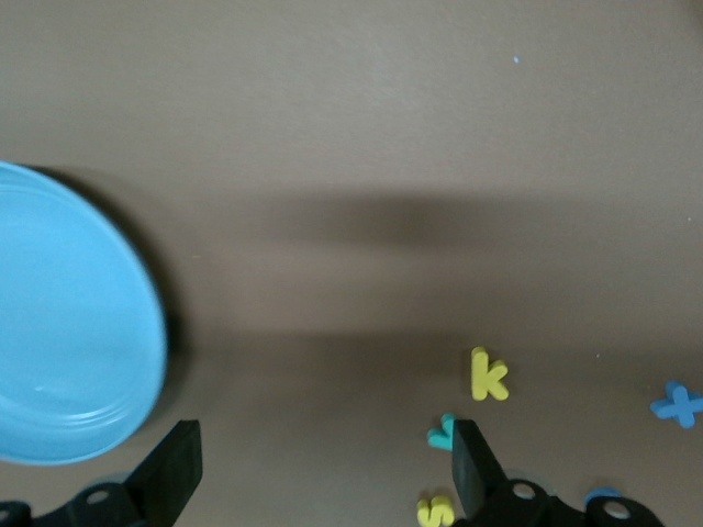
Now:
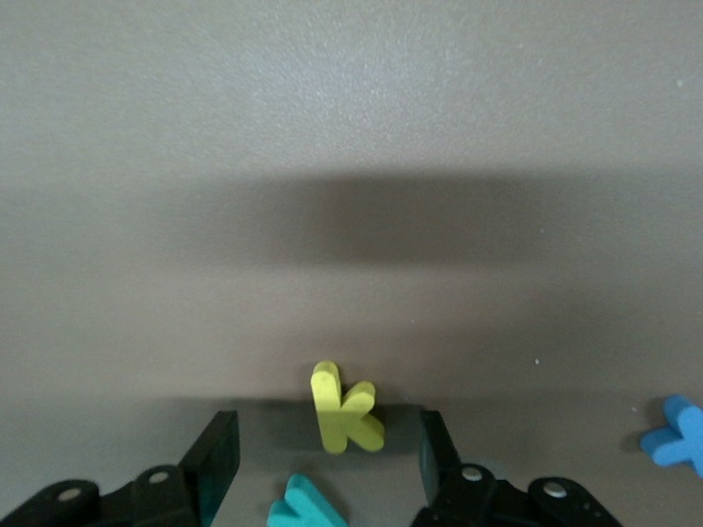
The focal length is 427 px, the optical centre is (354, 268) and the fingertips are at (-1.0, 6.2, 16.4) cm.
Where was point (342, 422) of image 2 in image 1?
[486, 381]
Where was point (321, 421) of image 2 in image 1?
[473, 380]
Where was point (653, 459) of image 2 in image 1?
[656, 414]
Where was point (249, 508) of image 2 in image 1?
[413, 435]
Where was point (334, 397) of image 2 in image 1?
[485, 367]
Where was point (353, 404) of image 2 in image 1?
[494, 372]
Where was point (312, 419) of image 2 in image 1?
[467, 378]
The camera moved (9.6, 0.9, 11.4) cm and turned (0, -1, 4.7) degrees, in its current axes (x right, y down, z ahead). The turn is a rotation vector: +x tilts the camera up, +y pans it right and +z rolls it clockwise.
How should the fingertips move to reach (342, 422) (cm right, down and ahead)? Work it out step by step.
Match in image 1: (486, 381)
Lens distortion: small
Corrected for the turn = (486, 381) rotated by (0, 1, -4.7) degrees = (503, 370)
Disparity in x = 503 - 342 = 161 px
Pixels from centre = 503 - 354 = 149 px
Depth = (focal length * move right - pixels from centre * move ahead) / disparity = (427 * 9.6 - 149 * 11.4) / 161 = (4099.2 - 1698.6) / 161 = 2400.6 / 161 = 14.9 cm
Right of the camera = (x - centre x) * depth / focal length = (342 - 354) * 14.9 / 427 = -0.4 cm
Down from the camera = (y - centre y) * depth / focal length = (422 - 268) * 14.9 / 427 = 5.4 cm
From the fingertips = (right, down, depth) - fingertips = (-0.4, 5.4, 14.9) - (-1.0, 6.2, 16.4) = (0.6, -0.8, -1.5) cm
If I closed now, would that point be between the fingertips? yes
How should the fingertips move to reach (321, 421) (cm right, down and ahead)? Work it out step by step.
Match in image 1: (473, 380)
Lens distortion: small
Corrected for the turn = (473, 380) rotated by (0, 1, -4.7) degrees = (490, 370)
Disparity in x = 490 - 321 = 169 px
Pixels from centre = 490 - 354 = 136 px
Depth = (focal length * move right - pixels from centre * move ahead) / disparity = (427 * 9.6 - 136 * 11.4) / 169 = (4099.2 - 1550.4) / 169 = 2548.8 / 169 = 15.1 cm
Right of the camera = (x - centre x) * depth / focal length = (321 - 354) * 15.1 / 427 = -1.2 cm
Down from the camera = (y - centre y) * depth / focal length = (421 - 268) * 15.1 / 427 = 5.4 cm
From the fingertips = (right, down, depth) - fingertips = (-1.2, 5.4, 15.1) - (-1.0, 6.2, 16.4) = (-0.2, -0.8, -1.3) cm
If I closed now, would that point be between the fingertips? yes
